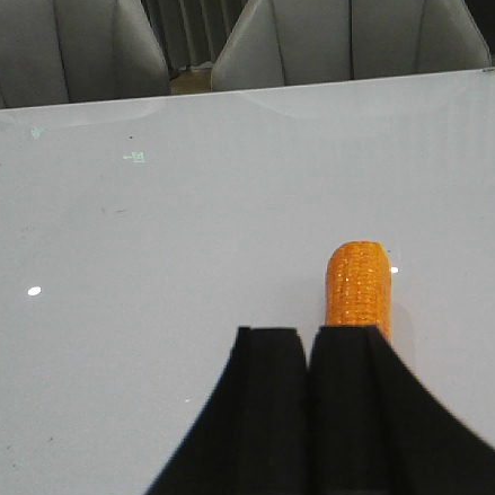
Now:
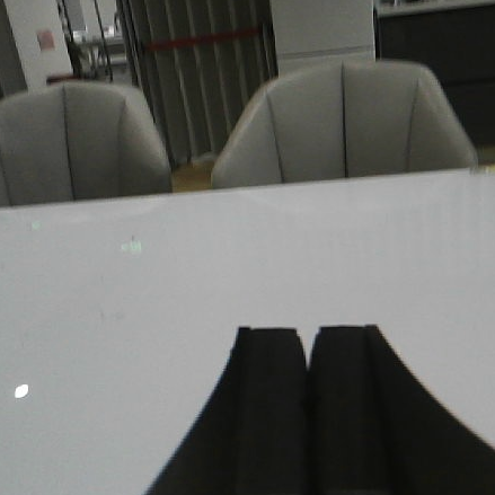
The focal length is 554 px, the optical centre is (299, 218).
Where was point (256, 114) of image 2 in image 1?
[257, 11]
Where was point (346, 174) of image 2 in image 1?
[352, 75]
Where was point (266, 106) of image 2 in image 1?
[267, 2]
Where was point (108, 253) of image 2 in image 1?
[107, 155]
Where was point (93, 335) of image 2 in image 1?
[94, 235]
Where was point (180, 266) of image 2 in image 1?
[181, 169]
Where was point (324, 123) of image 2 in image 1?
[329, 21]
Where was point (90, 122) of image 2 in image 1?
[82, 20]
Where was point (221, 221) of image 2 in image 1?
[222, 124]
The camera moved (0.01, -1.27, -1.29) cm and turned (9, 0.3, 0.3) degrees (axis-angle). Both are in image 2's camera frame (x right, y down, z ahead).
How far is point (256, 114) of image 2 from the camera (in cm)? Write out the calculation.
Match in image 1: (257, 11)
Lens distortion: small
Corrected for the turn = (257, 11) rotated by (-9, -0.3, -0.3) degrees = (255, 106)
Disparity in y = 106 - 114 = -8 px, too small to triangulate
Depth by eye ≈ 103.9 cm
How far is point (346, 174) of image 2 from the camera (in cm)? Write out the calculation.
Match in image 1: (352, 75)
Lens distortion: small
Corrected for the turn = (352, 75) rotated by (-9, -0.3, -0.3) degrees = (347, 165)
Disparity in y = 165 - 174 = -9 px, too small to triangulate
Depth by eye ≈ 106.4 cm
